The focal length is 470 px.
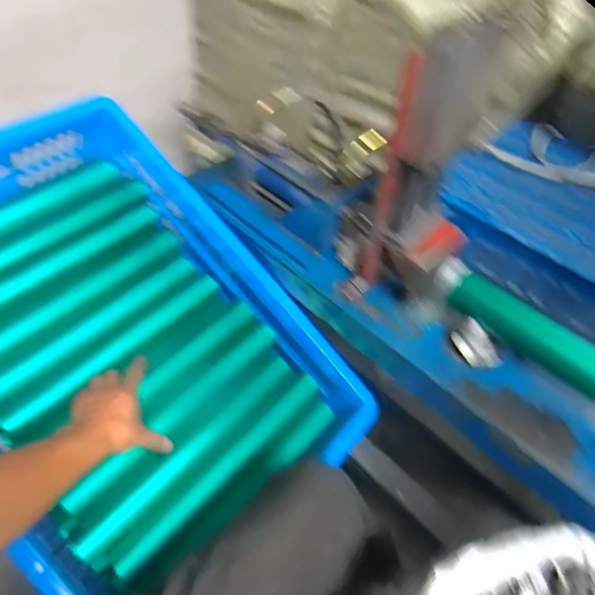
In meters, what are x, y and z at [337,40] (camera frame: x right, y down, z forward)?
(0.085, -0.544, 1.000)

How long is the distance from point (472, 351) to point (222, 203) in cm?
47.4

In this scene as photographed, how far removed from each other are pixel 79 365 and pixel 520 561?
23.73 inches

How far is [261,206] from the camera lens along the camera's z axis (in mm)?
774

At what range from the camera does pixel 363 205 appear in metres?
0.642

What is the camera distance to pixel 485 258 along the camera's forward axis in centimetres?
101.2

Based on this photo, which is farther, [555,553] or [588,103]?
[588,103]

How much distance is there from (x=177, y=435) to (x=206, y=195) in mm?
405

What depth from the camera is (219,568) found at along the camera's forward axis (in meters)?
0.450

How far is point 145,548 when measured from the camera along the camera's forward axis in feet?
1.955

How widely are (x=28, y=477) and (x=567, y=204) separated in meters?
1.073

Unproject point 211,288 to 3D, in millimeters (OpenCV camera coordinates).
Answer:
(-146, -14, 803)

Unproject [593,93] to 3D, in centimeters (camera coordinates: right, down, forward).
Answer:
(65.7, -45.2, 104.6)

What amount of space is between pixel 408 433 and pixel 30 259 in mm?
780

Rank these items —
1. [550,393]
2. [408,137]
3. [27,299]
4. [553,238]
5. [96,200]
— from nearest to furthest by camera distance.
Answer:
[408,137] < [550,393] < [27,299] < [96,200] < [553,238]

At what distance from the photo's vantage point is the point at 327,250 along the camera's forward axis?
68.0 cm

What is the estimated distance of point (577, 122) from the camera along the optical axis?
109.8 centimetres

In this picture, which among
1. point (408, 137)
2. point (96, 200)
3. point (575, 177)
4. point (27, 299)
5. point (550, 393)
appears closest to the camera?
point (408, 137)

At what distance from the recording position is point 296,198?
2.276ft

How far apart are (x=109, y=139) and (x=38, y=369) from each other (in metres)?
0.403

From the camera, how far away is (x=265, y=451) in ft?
2.256

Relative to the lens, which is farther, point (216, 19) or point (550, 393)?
point (216, 19)
